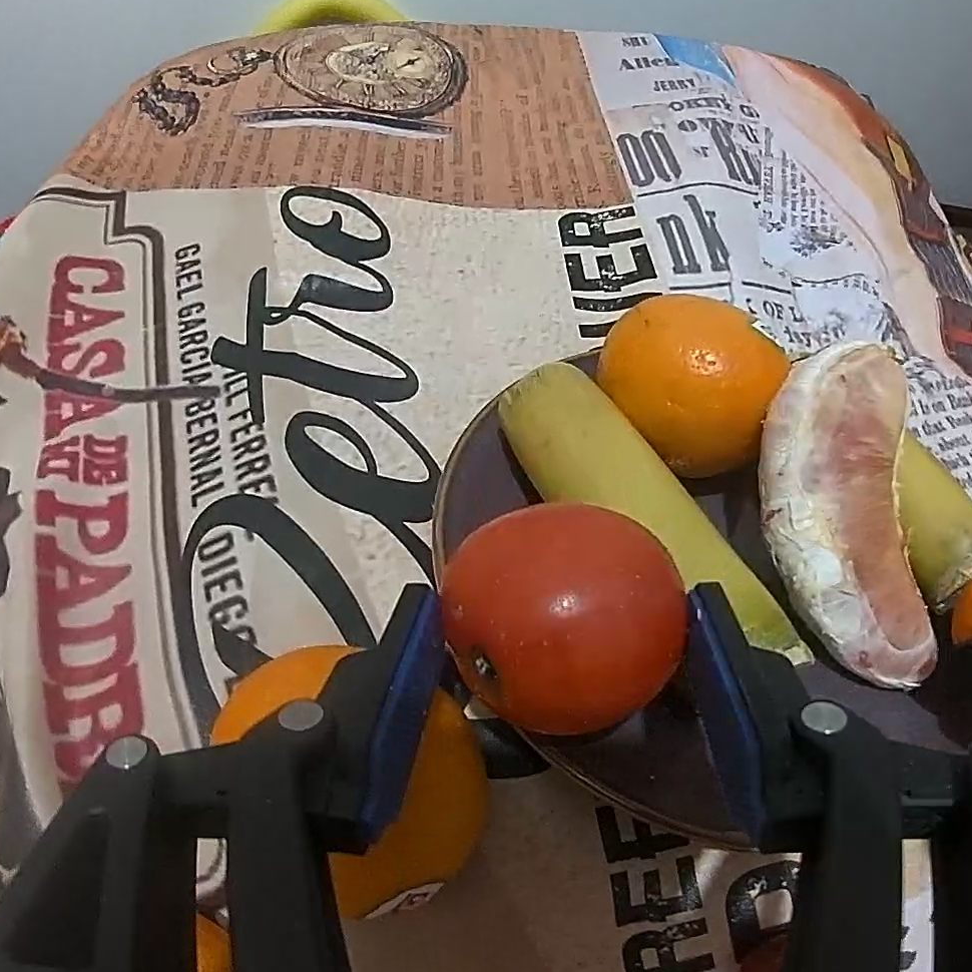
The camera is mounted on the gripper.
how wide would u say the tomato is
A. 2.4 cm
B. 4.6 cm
B. 4.6 cm
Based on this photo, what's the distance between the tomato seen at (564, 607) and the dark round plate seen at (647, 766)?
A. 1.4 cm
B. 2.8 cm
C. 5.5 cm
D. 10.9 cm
C. 5.5 cm
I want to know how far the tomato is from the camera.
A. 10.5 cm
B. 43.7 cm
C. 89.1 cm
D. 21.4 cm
A. 10.5 cm
